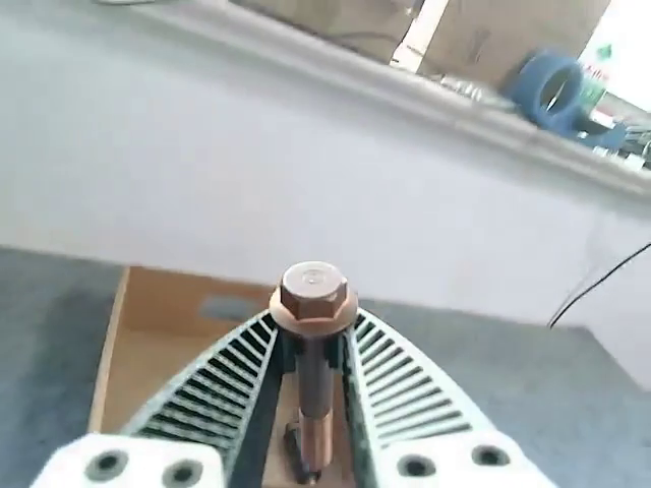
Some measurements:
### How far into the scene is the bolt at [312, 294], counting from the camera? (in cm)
11

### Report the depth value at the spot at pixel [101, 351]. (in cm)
38

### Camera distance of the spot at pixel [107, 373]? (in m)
0.28

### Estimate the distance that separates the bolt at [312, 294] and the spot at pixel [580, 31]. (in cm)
55

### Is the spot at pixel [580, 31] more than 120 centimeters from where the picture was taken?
nope

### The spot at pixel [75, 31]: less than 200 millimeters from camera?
nope

